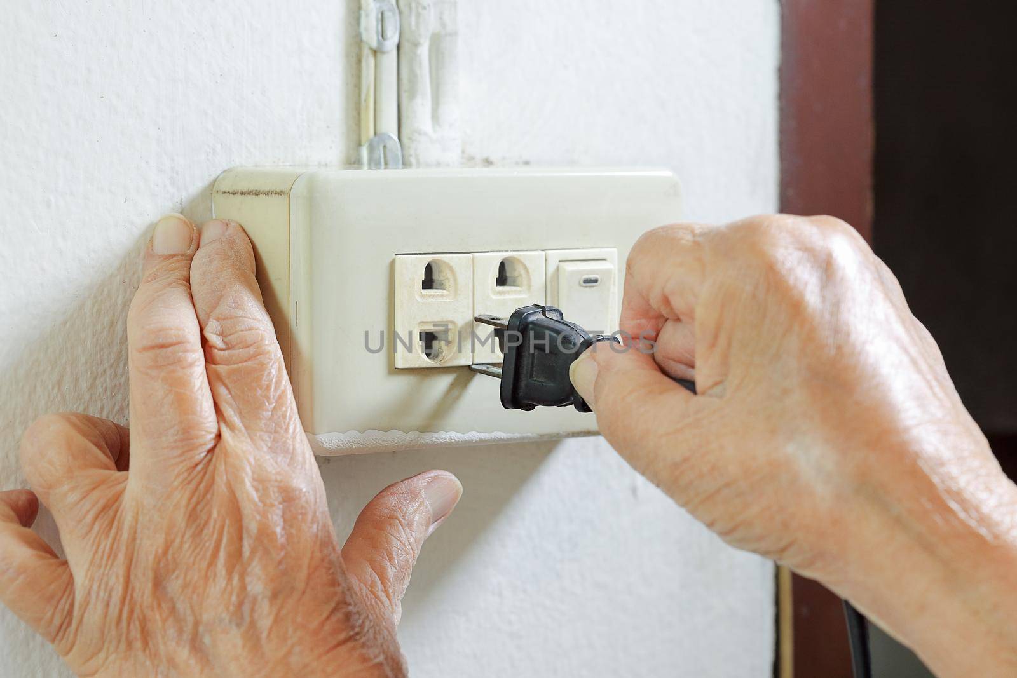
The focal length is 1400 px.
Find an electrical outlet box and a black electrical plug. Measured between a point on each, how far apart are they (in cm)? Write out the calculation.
Electrical outlet box: at (428, 286), depth ≈ 38.1 cm
Black electrical plug: at (541, 357), depth ≈ 35.6 cm
Gap across the image ≈ 3.6 cm
Depth gap = 38.1 − 35.6 = 2.5 cm
Distance = √(gap across the image² + depth gap²) = √(3.6² + 2.5²) = 4.4 cm
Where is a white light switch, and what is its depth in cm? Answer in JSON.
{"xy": [585, 286], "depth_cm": 38.6}
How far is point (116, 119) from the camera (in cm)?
36.3
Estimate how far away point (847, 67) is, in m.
0.469
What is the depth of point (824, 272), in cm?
29.8
